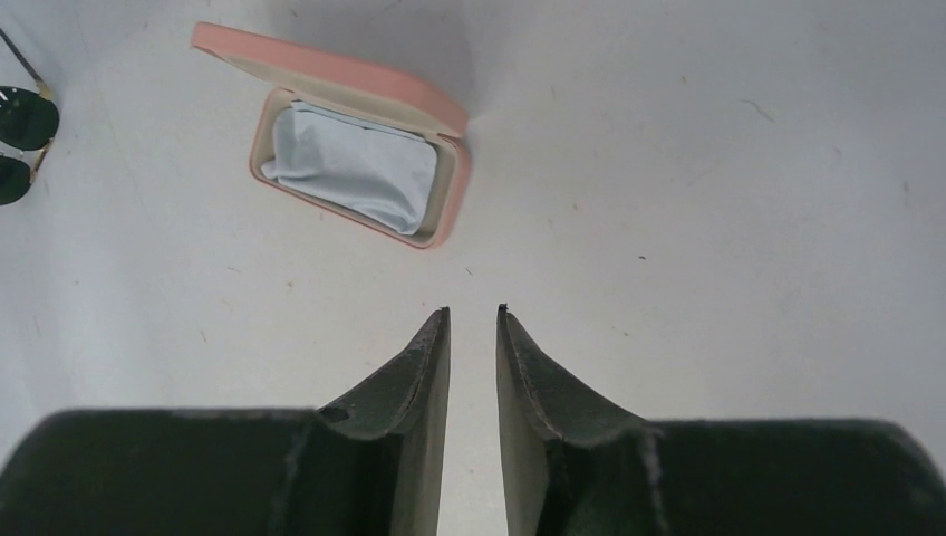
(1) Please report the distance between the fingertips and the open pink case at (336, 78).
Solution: around 14.9 centimeters
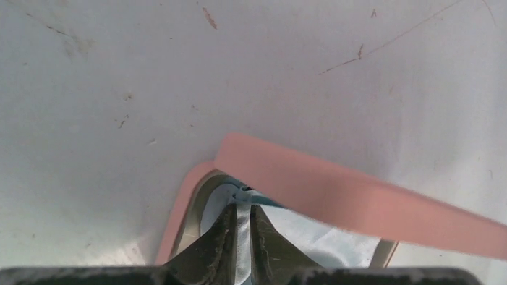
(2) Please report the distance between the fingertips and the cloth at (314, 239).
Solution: around 5.9 centimeters
